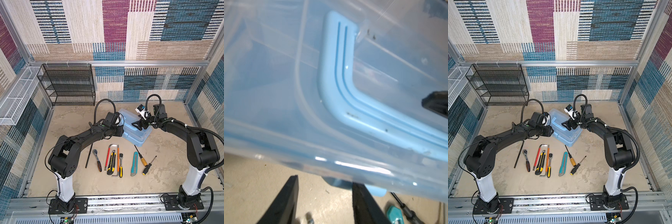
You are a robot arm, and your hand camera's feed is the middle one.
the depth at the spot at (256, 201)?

About 142 millimeters from the camera.

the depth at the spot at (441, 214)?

About 256 millimeters from the camera.

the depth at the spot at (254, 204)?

About 141 millimeters from the camera.

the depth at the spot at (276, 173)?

About 153 millimeters from the camera.

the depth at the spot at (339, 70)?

About 76 millimeters from the camera.

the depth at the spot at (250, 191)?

About 140 millimeters from the camera.

